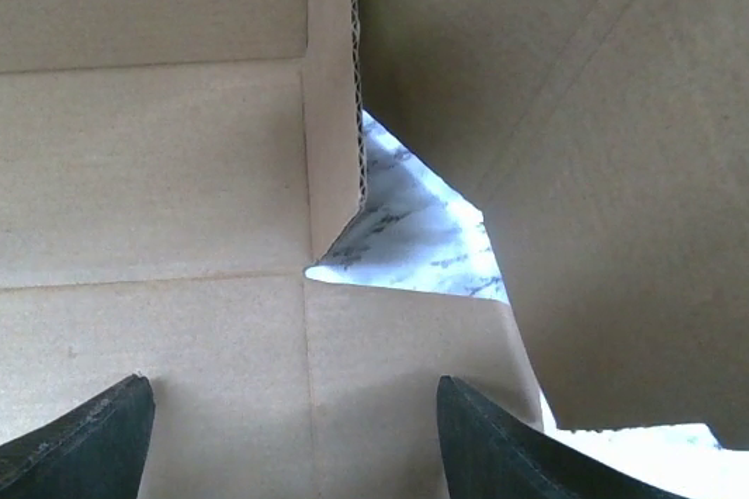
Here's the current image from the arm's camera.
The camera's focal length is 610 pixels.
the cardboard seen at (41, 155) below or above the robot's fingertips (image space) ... above
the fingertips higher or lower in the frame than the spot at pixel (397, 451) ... higher
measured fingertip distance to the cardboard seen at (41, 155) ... 9.3 cm
